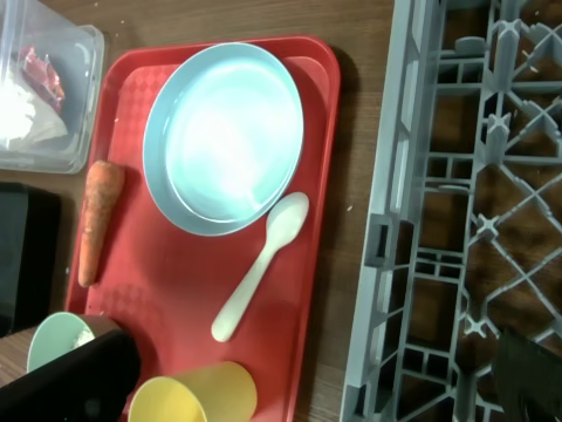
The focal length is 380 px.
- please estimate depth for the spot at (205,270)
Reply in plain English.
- The spot at (205,270) sits 38.1 centimeters from the camera.
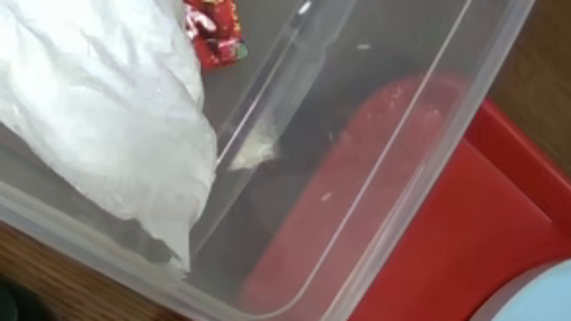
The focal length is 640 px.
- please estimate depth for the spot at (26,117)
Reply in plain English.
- The spot at (26,117) sits 18.0 centimeters from the camera.
